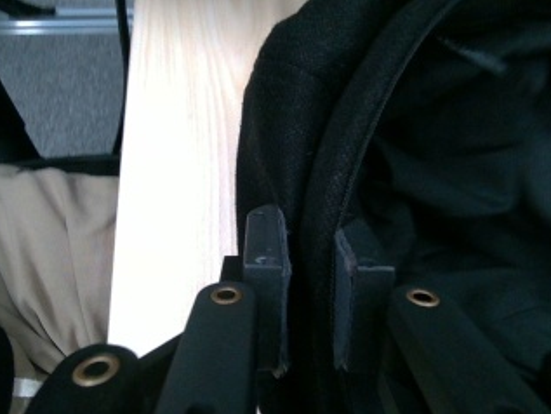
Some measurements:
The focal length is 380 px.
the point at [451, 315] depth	0.061 m.
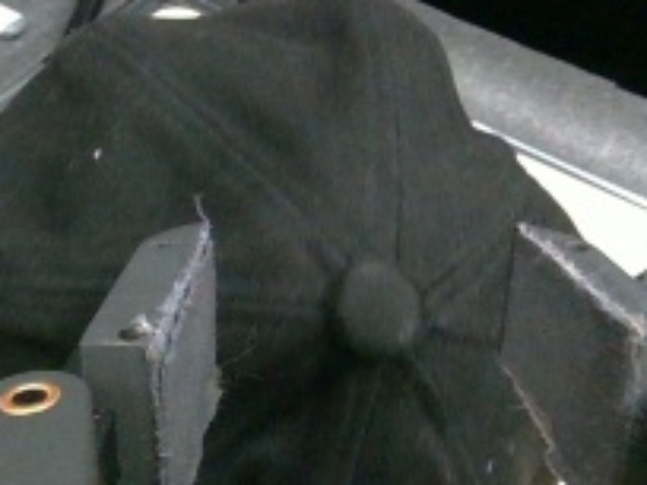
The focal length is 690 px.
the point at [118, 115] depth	0.169 m.
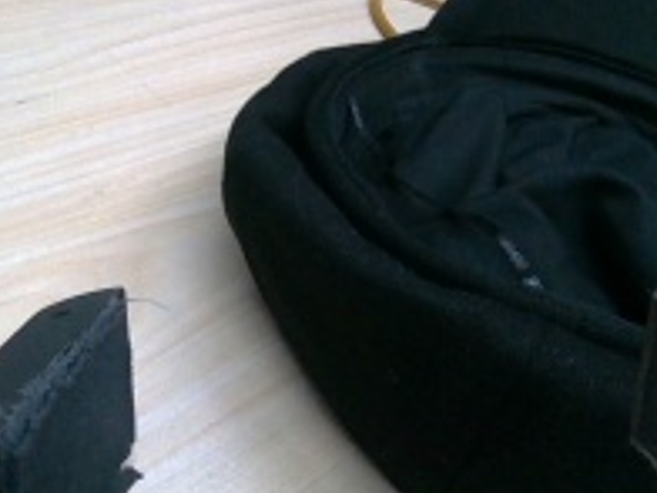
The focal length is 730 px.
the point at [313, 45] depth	0.353 m.
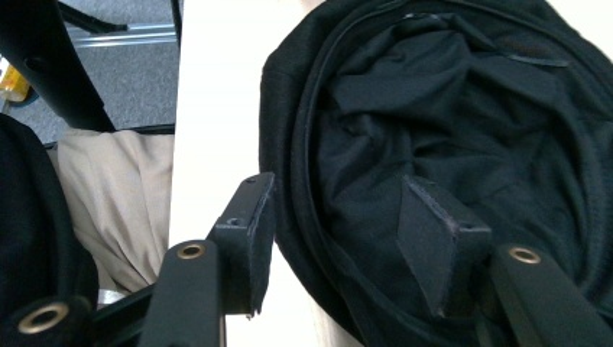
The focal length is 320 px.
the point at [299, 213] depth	0.147 m.
